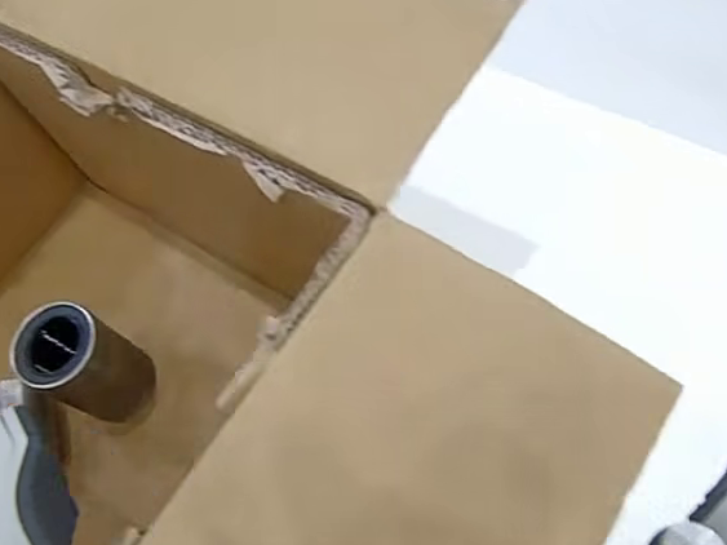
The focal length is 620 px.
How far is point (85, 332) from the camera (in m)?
0.33
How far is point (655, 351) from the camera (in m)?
0.35
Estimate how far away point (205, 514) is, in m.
0.20
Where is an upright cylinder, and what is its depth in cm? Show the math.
Location: (84, 363)
Edges: (66, 403), (104, 323)
Span in pixels = √((104 − 66)² + (403 − 323)²) = 89 px
True span ≈ 4.8 cm
Distance from the camera = focal length × true span ÷ span in pixels = 620 × 4.8 ÷ 89 = 33.4 cm
